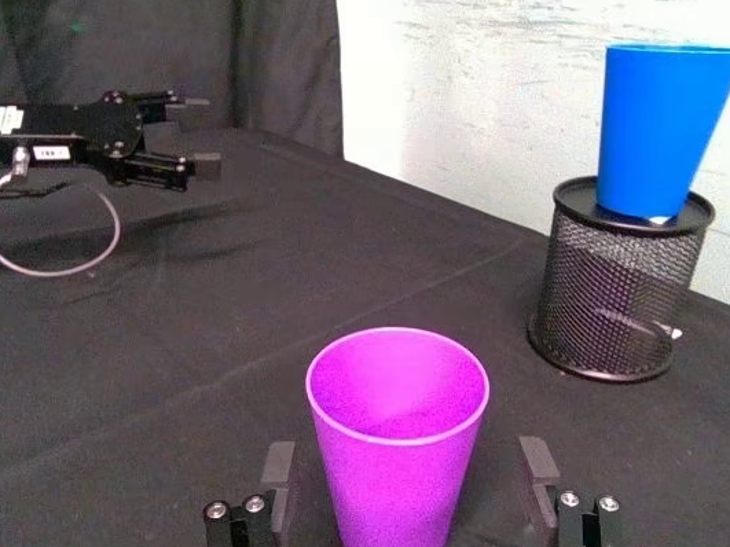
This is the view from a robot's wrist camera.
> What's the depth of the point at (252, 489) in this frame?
about 24.5cm
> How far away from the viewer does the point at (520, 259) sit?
about 46.0cm
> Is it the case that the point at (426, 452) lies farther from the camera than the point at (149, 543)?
no
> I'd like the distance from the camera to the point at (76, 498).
about 24.0cm
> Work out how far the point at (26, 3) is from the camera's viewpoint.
about 68.8cm
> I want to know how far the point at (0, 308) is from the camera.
about 38.6cm
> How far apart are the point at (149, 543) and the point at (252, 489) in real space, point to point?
about 4.7cm
